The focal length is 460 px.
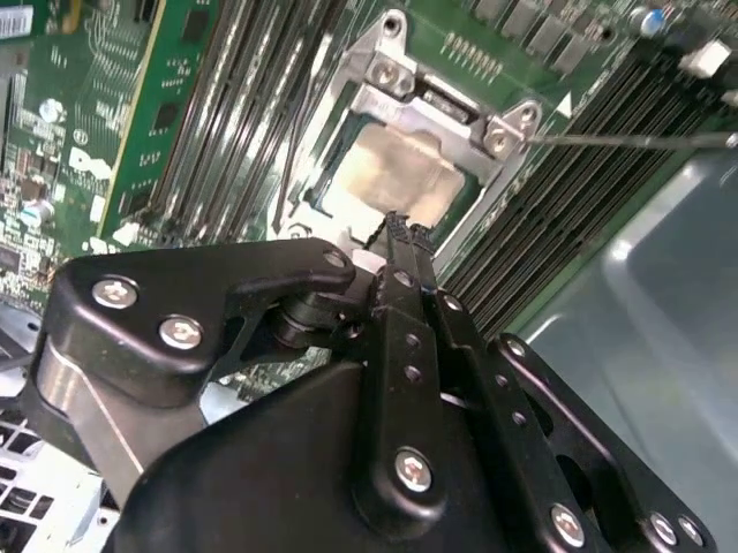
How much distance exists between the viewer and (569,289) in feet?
0.651

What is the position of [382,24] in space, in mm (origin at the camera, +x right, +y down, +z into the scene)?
(5, -79, 144)

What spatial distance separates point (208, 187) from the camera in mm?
175

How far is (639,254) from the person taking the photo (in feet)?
0.581

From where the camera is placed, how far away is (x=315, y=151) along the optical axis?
0.548 feet

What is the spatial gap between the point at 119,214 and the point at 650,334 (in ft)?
0.613

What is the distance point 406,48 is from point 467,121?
0.105 ft

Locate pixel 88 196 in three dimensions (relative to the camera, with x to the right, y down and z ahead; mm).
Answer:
(-112, -31, 182)

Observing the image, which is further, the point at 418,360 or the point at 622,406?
the point at 622,406

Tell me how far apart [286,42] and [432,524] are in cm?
14.4

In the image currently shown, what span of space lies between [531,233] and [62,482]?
10.04 inches

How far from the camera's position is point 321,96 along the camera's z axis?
0.157 m

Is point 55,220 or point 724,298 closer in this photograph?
point 724,298

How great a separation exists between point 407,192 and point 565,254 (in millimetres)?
74

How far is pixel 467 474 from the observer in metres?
0.076

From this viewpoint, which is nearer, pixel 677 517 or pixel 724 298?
pixel 677 517

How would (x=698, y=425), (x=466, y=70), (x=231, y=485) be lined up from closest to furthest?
(x=231, y=485), (x=698, y=425), (x=466, y=70)

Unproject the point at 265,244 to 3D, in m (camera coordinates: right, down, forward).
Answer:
(-0.023, -0.007, 0.104)

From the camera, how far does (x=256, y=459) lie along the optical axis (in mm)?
60

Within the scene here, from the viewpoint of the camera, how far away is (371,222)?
0.177 metres

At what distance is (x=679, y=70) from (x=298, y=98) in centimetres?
12.3

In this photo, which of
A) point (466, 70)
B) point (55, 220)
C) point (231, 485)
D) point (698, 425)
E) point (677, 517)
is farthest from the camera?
point (55, 220)

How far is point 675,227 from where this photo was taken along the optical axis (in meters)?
0.168
